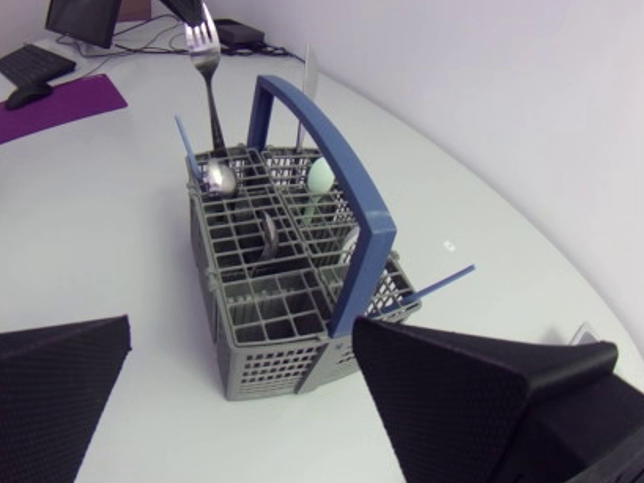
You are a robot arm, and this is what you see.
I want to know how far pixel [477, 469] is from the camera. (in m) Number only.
0.050
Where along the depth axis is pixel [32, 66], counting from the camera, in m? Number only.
0.677
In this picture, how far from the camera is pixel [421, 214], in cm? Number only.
56.2
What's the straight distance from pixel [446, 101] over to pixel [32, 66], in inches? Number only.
43.5
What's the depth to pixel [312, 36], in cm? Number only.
93.9
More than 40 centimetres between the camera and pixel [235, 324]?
No.
